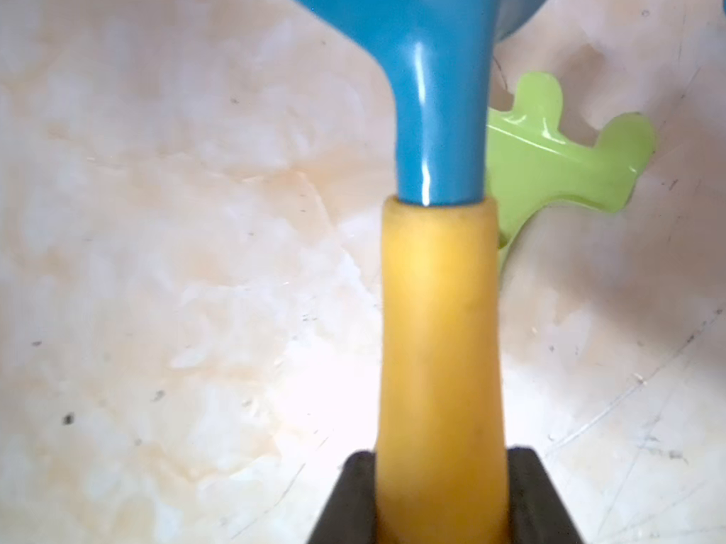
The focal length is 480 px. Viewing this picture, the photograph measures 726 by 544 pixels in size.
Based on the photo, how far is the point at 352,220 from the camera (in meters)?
0.191

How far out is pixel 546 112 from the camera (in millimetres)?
152

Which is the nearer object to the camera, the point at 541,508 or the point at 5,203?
the point at 541,508

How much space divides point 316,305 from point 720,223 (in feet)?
0.490

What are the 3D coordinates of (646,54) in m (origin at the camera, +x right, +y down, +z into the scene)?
(0.098, -0.070, 0.146)

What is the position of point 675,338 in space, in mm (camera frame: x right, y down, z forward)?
(105, 21, 148)

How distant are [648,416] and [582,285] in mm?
45

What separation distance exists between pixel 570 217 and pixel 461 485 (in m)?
0.118

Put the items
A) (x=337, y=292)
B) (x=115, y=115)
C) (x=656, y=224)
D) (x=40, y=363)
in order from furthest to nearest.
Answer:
(x=40, y=363), (x=115, y=115), (x=337, y=292), (x=656, y=224)

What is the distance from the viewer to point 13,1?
0.254 metres

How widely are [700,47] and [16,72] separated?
0.998ft

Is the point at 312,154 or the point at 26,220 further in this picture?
the point at 26,220

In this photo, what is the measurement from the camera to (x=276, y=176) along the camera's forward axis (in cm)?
20.3

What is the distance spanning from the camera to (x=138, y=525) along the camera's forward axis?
0.235 meters

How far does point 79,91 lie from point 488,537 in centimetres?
25.4

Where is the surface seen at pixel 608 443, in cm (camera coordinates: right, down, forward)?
(8.5, 5.4, 15.8)

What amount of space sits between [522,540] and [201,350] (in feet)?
0.574

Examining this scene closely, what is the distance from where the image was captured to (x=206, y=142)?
0.215 m

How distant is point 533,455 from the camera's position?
8.1 cm

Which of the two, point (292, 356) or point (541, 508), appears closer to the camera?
point (541, 508)

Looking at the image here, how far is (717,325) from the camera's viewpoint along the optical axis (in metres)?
0.143

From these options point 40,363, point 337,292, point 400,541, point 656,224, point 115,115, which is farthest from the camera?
point 40,363

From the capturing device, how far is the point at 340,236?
19.3cm
